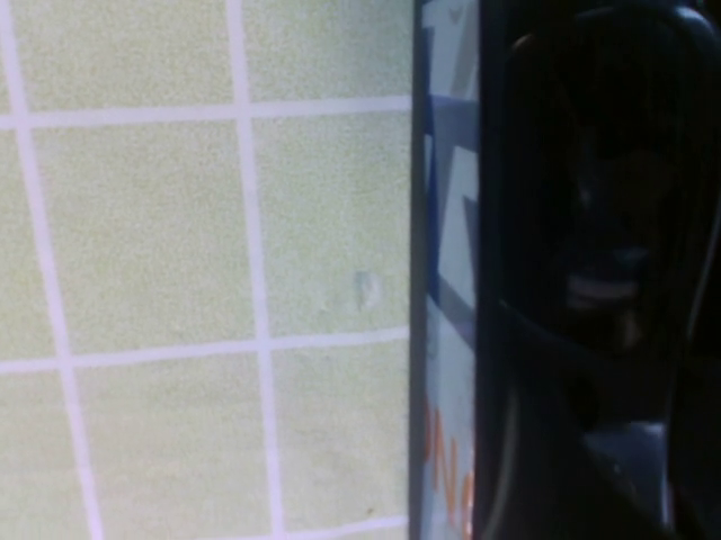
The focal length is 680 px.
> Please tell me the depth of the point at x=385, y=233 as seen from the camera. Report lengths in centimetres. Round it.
The point at x=385, y=233 sits about 14 cm away.
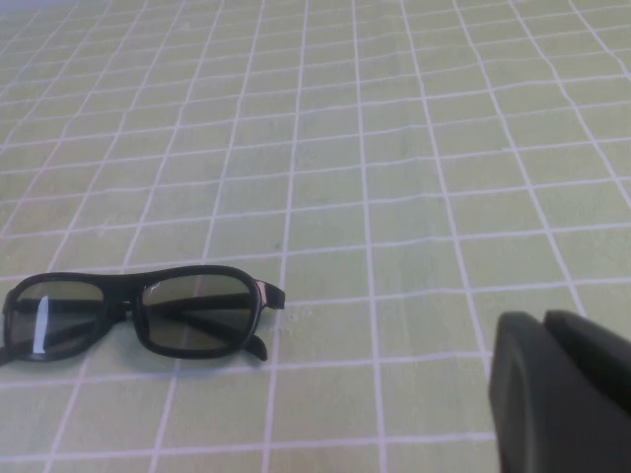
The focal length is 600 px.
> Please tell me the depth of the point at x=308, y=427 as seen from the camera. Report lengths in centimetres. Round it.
The point at x=308, y=427 sits about 27 cm away.
